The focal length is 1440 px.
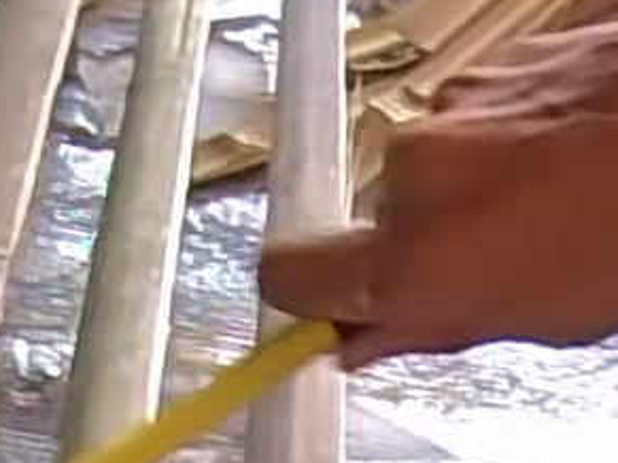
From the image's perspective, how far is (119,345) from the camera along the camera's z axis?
56.3cm

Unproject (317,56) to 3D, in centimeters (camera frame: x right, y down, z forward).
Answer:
(0.4, -8.8, 72.4)

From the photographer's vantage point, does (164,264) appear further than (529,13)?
No

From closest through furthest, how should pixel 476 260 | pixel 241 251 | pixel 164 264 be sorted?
pixel 476 260 → pixel 164 264 → pixel 241 251

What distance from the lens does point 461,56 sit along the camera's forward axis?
74.4cm

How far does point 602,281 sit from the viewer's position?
1.154ft

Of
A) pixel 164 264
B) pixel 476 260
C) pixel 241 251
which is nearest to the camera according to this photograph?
pixel 476 260

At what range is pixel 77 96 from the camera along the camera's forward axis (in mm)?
780

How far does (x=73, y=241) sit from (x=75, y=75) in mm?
120

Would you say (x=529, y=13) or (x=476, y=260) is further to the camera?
(x=529, y=13)

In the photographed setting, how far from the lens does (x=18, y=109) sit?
28.94 inches

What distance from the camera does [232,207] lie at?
2.369 ft

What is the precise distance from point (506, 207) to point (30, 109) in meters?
0.431

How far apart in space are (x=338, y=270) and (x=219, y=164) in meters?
0.375

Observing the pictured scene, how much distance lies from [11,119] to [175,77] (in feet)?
0.282

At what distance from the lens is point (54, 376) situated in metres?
0.659

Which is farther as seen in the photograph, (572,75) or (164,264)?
(164,264)

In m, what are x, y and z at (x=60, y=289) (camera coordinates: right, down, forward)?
(-0.117, 0.028, 0.695)

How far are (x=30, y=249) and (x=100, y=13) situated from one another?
17.4 centimetres

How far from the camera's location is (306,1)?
794mm

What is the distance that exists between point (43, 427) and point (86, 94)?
21.3 cm

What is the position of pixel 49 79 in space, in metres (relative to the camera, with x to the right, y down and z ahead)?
(-0.135, -0.080, 0.763)

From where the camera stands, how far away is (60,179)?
0.746 metres
